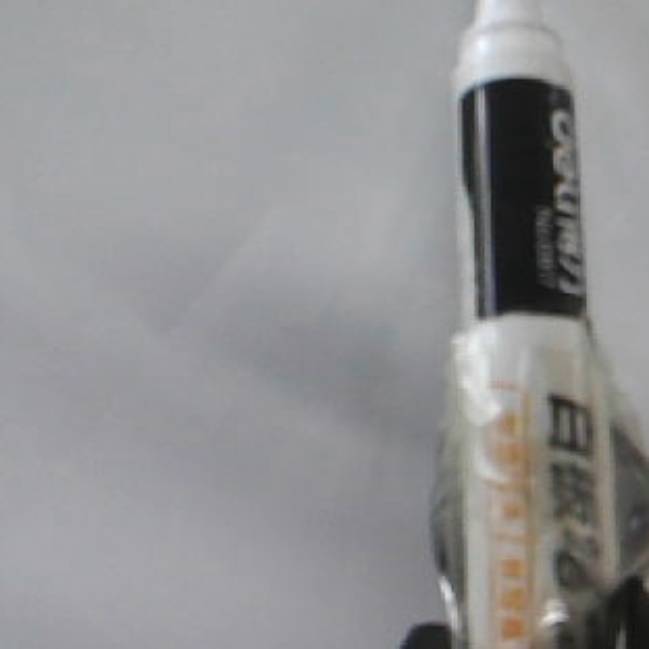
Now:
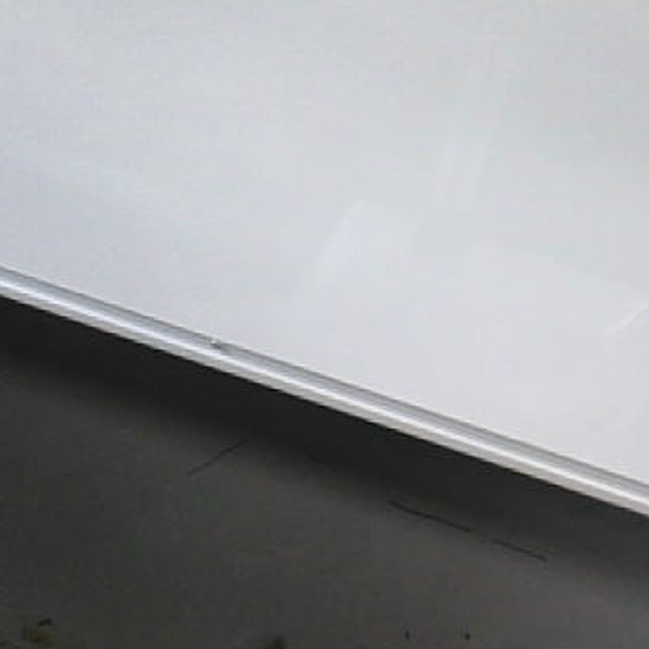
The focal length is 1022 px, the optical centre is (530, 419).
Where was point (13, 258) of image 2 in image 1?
out of view
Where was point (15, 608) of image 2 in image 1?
out of view
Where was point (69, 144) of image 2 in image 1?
out of view
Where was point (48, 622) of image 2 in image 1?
out of view
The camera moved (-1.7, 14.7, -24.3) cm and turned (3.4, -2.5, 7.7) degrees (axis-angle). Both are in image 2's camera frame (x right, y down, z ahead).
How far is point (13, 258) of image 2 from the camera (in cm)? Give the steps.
Same point in image 1: out of view, so can't triangulate
Estimated depth ≈ 55.1 cm
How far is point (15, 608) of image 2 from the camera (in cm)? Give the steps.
Same point in image 1: out of view, so can't triangulate
Estimated depth ≈ 115.5 cm
